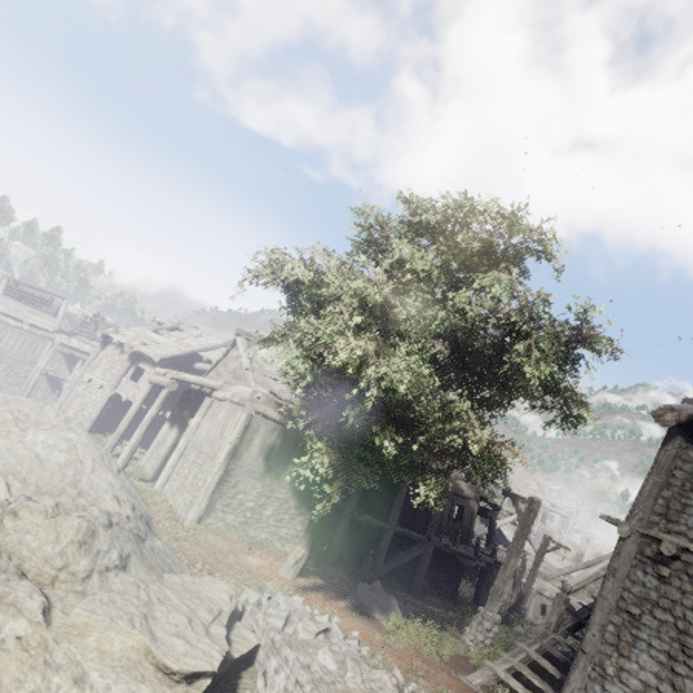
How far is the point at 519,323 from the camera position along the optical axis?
11665 millimetres

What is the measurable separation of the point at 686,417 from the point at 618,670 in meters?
5.64

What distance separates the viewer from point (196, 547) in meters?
16.5

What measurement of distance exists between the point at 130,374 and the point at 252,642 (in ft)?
82.7

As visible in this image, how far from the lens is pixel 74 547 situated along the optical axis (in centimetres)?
950

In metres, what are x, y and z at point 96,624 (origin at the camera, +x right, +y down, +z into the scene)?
(-3.59, 4.02, 7.38)

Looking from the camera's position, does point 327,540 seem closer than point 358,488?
No

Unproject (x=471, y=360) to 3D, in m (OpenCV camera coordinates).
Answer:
(3.71, 0.41, 14.31)

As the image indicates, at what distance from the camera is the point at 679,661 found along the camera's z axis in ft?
29.9

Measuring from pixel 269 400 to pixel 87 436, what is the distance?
24.2ft

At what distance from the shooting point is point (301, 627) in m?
11.6

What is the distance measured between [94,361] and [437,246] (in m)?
25.9

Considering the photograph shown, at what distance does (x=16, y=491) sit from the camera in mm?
13307

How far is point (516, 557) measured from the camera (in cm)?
1454

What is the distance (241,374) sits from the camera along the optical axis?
75.7 ft

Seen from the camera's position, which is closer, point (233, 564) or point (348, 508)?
point (233, 564)

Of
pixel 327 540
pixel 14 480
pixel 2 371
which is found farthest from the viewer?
pixel 2 371

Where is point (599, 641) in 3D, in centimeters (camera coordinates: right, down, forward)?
(548, 636, 1030)

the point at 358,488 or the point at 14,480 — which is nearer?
the point at 14,480

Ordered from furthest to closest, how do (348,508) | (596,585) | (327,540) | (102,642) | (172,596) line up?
(596,585) → (327,540) → (348,508) → (172,596) → (102,642)

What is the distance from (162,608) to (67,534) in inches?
95.6

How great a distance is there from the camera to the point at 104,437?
31629mm

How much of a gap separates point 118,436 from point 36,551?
18888 millimetres
